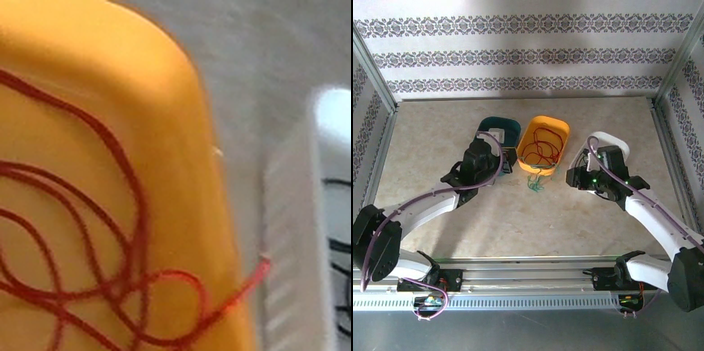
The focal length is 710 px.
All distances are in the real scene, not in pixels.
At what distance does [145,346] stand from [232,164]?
161 millimetres

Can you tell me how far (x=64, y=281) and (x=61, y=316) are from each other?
2.0 centimetres

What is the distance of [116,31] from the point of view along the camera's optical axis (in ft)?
1.270

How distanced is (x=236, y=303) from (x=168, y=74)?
0.145 m

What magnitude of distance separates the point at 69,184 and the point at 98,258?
0.045m

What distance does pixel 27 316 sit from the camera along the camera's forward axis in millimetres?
314

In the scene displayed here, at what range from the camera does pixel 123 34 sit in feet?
1.273

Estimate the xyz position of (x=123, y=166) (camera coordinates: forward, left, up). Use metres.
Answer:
(0.391, 0.029, 0.005)

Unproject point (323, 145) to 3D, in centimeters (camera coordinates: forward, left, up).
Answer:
(47.9, -9.8, 2.0)

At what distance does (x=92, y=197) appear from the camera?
1.233 ft

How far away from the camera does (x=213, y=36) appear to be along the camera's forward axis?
536mm

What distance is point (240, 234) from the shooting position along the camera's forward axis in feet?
1.380

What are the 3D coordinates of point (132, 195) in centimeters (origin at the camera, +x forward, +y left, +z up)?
(39.0, 2.4, -1.1)

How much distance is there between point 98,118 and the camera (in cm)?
40.8

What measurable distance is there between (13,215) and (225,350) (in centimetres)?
11.8

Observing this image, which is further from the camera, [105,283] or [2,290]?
[105,283]

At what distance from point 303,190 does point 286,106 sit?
0.507 ft

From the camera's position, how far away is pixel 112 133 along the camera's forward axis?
1.303 feet

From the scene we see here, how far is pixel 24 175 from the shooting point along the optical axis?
35.6cm
